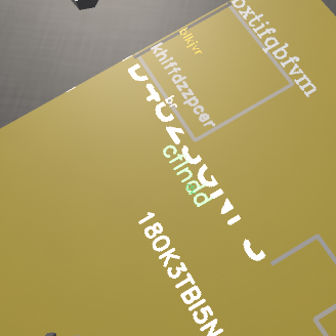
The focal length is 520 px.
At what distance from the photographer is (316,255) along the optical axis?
17.6 cm

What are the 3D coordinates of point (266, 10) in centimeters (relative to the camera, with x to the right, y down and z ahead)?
(4.1, -6.6, 21.8)

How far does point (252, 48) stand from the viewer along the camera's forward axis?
0.212m

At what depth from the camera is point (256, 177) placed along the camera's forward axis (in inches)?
7.49

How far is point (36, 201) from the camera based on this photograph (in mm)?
199

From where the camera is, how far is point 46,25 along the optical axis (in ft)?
0.816

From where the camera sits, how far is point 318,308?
0.555 feet

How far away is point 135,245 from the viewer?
18.7cm

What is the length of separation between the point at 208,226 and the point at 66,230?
5.3 cm

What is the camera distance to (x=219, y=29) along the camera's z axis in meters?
0.218

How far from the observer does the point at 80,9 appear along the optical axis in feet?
0.816

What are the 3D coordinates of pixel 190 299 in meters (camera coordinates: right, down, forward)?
(0.008, 0.045, 0.176)

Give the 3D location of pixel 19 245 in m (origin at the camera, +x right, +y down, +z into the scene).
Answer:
(-0.055, 0.029, 0.193)
